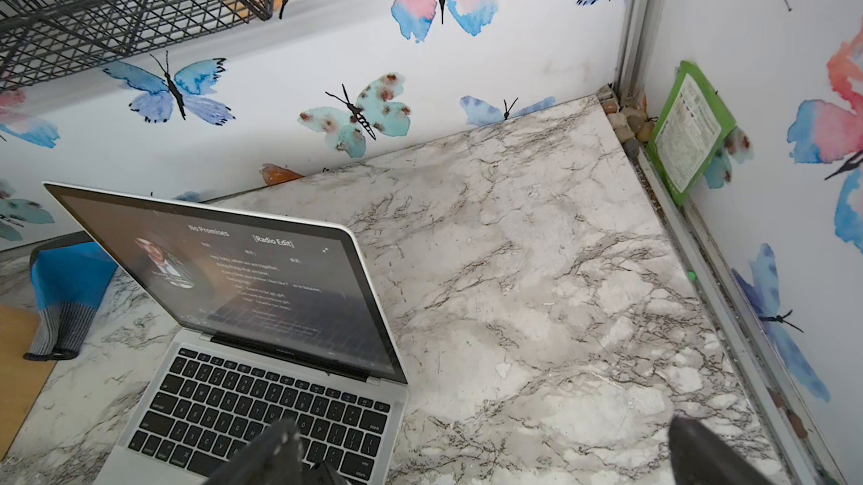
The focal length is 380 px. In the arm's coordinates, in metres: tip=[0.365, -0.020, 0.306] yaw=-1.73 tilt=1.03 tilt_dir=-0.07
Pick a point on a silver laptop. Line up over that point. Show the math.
Silver laptop: at (282, 345)
Spot straight below the gripper: (524, 473)
Gap right in the picture ≈ -0.252 m
Gap up in the picture ≈ 0.106 m
Picture right, in the arm's axes = (cos(yaw), sin(yaw)) = (cos(-1.73), sin(-1.73)) = (-0.159, -0.987)
Picture up, in the arm's axes = (-sin(yaw), cos(yaw)) = (0.987, -0.159)
Move = gap right × picture right + gap up × picture up = -0.252 × (-0.159, -0.987) + 0.106 × (0.987, -0.159) = (0.145, 0.232) m
New position = tip + move = (0.365, -0.020) + (0.145, 0.232) = (0.510, 0.212) m
Length of the move = √(0.145² + 0.232²) = 0.274 m
Already lined up (within 0.02 m)? 0.274 ≥ 0.02, so no
